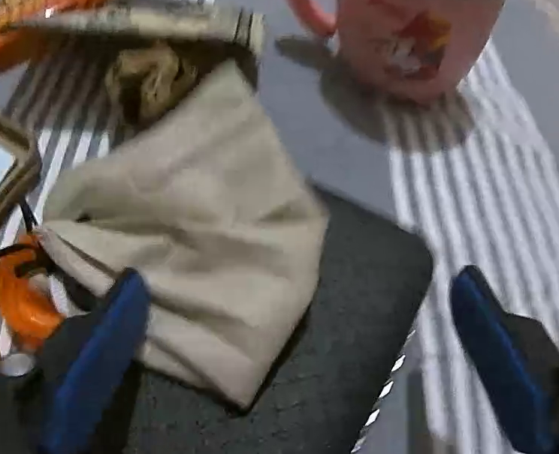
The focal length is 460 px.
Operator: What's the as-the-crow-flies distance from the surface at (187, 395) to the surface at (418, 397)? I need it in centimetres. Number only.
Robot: 7.3
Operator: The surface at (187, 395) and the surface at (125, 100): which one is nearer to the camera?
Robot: surface at (187, 395)
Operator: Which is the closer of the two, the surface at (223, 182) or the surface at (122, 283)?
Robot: surface at (122, 283)
